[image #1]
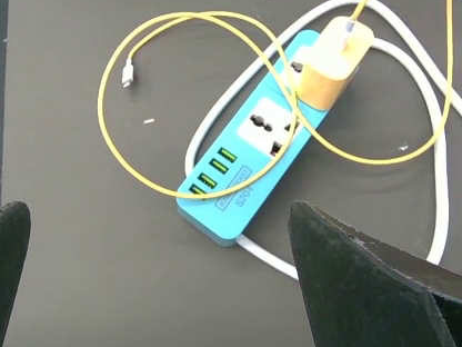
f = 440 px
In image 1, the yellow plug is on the right.
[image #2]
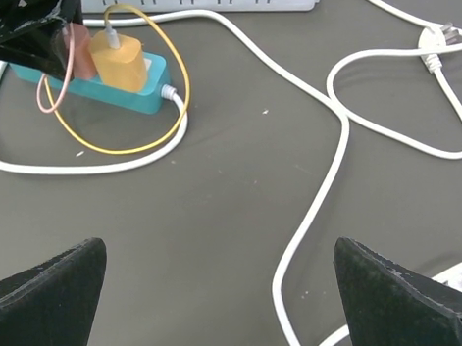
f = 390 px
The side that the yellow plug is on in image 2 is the left.
